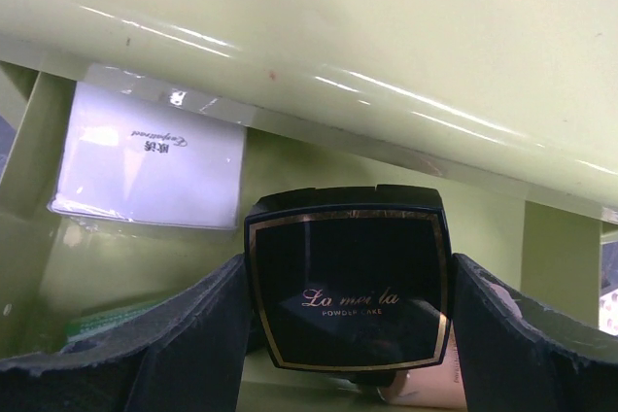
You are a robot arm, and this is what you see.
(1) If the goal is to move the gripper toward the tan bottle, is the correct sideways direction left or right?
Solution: right
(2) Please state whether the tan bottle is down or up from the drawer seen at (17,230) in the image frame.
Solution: down
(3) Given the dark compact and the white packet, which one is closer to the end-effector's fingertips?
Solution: the dark compact
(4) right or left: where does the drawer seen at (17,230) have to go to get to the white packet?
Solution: right
